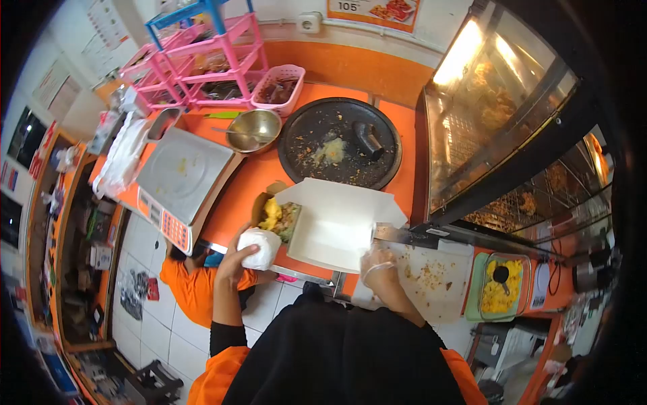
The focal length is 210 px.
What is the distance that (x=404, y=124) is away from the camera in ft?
2.058

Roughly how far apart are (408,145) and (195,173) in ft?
2.114

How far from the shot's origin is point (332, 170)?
55.8 centimetres

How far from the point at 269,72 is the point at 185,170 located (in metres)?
0.489

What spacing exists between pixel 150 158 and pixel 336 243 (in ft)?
2.092

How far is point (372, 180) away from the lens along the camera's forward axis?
1.717 feet

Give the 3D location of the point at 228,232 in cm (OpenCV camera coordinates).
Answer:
(-25.6, 9.6, 60.9)

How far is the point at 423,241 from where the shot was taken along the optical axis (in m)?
0.493

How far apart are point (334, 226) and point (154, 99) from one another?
108.0cm

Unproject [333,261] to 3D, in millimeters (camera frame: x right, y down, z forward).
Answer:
(54, 140, 473)

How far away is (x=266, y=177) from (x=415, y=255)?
20.07 inches

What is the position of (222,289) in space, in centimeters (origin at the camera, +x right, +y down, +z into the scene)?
(-18.4, 18.5, 37.9)

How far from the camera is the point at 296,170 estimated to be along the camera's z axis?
0.552 meters

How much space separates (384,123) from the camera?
0.578 metres

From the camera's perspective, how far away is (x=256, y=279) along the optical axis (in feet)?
2.997

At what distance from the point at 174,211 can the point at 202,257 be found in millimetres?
461

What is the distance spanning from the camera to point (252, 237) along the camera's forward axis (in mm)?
387

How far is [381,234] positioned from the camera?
1.656 feet
